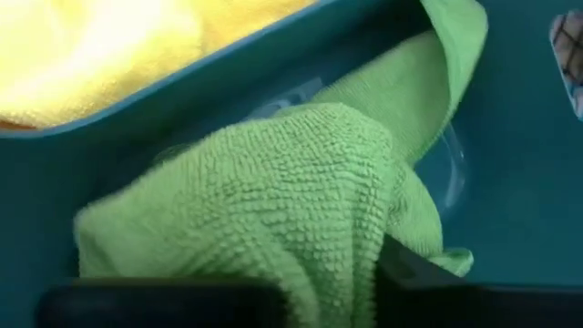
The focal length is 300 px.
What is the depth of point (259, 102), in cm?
15.8
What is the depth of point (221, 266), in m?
0.06
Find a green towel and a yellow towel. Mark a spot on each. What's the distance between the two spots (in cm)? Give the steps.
Green towel: at (271, 206), depth ≈ 6.5 cm
Yellow towel: at (94, 48), depth ≈ 9.8 cm
Offset in the image plane ≈ 7.9 cm
Depth offset = 9.8 - 6.5 = 3.3 cm
Total distance = √(offset in the image plane² + depth offset²) = √(7.9² + 3.3²) = 8.6 cm
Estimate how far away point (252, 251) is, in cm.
6.2
